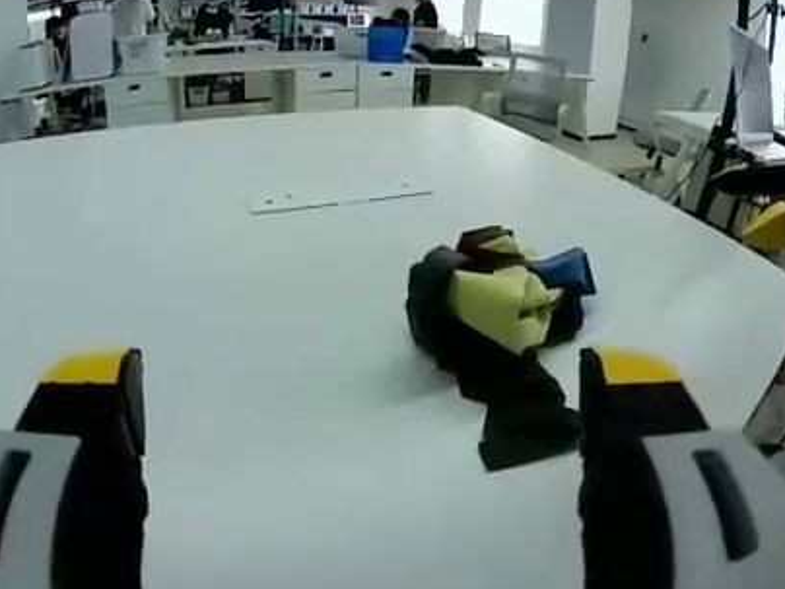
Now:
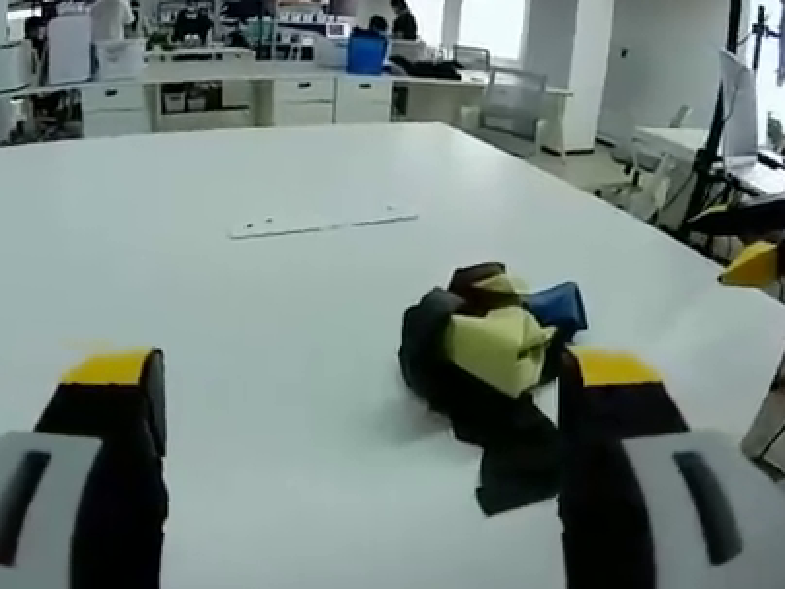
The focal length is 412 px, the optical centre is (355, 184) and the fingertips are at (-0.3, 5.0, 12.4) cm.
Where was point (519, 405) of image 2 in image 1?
[524, 362]
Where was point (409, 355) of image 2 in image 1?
[417, 312]
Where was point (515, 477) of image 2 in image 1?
[519, 433]
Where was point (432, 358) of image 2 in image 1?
[438, 314]
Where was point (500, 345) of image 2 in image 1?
[503, 300]
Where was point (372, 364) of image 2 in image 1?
[380, 327]
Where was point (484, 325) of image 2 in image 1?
[487, 281]
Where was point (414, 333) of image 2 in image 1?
[420, 288]
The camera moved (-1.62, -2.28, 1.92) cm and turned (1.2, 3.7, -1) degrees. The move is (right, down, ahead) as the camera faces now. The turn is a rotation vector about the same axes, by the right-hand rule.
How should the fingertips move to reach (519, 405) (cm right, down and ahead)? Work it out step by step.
Match in image 1: (524, 362)
Lens distortion: too large to triangulate
Depth by eye ≈ 29.6 cm
Right of the camera ≈ 14.0 cm
Down from the camera ≈ 18.9 cm
From the fingertips = (right, down, depth) - fingertips = (14.0, 18.9, 29.6) - (-0.3, 5.0, 12.4) = (14.3, 13.9, 17.2) cm
Would the fingertips close on that exact spot? no
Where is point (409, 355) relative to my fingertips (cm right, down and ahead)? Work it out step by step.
Match in image 1: (417, 312)
Lens distortion: too large to triangulate
Depth by eye ≈ 30.3 cm
Right of the camera ≈ 4.3 cm
Down from the camera ≈ 13.4 cm
From the fingertips = (right, down, depth) - fingertips = (4.3, 13.4, 30.3) - (-0.3, 5.0, 12.4) = (4.6, 8.4, 17.9) cm
Would the fingertips close on that exact spot? no
